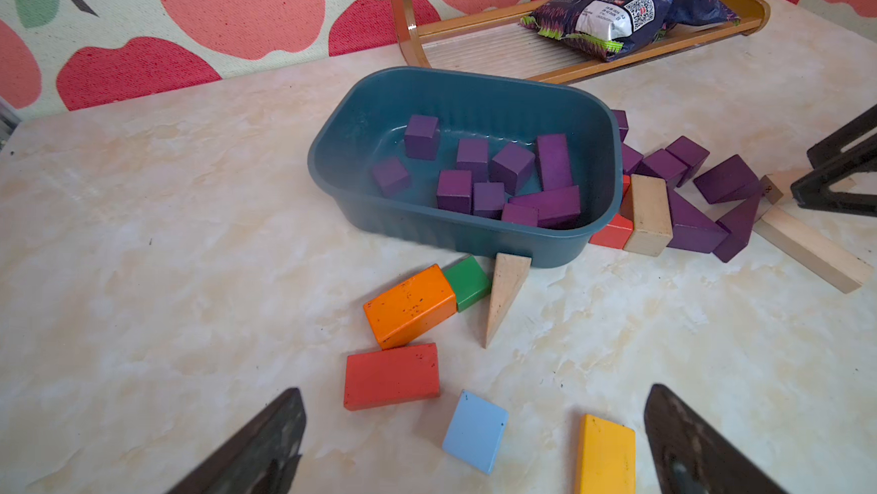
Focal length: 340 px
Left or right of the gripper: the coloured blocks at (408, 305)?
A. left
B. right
A. left
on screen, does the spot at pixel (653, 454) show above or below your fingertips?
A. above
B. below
B. below
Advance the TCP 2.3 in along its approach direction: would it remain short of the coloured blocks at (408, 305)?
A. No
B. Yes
B. Yes
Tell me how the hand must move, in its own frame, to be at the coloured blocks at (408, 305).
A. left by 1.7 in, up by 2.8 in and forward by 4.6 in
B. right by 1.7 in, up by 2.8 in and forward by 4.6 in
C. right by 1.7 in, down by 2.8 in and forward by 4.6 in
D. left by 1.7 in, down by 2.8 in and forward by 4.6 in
D. left by 1.7 in, down by 2.8 in and forward by 4.6 in
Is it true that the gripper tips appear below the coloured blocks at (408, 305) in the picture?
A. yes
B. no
A. yes
